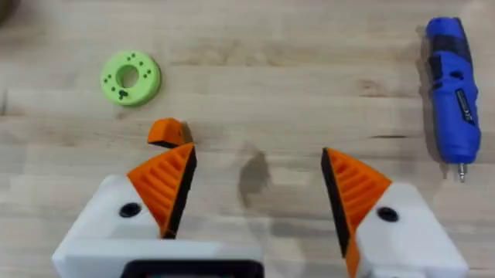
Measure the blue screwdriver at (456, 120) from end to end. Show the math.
True size ≈ 22.4 cm
Edges: (448, 18), (461, 181)
Size in the image = √((461 − 448)² + (181 − 18)²) = 164 px
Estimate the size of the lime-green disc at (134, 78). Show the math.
True size ≈ 9.2 cm
Edges: (100, 78), (160, 78)
Size in the image = 160 − 100 = 60 px
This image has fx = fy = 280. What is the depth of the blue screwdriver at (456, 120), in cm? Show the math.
Depth = focal length × true size ÷ size in the image = 280 × 22.4 ÷ 164 = 38.2 cm
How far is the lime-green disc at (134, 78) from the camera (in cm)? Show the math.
Depth = focal length × true size ÷ size in the image = 280 × 9.2 ÷ 60 = 42.9 cm
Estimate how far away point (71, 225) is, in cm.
42.8
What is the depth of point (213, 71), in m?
0.439
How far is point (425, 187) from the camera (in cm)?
39.0
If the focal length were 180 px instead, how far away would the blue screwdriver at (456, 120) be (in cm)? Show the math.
Depth = focal length × true size ÷ size in the image = 180 × 22.4 ÷ 164 = 24.6 cm
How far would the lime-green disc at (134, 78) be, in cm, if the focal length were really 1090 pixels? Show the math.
Depth = focal length × true size ÷ size in the image = 1090 × 9.2 ÷ 60 = 167.1 cm
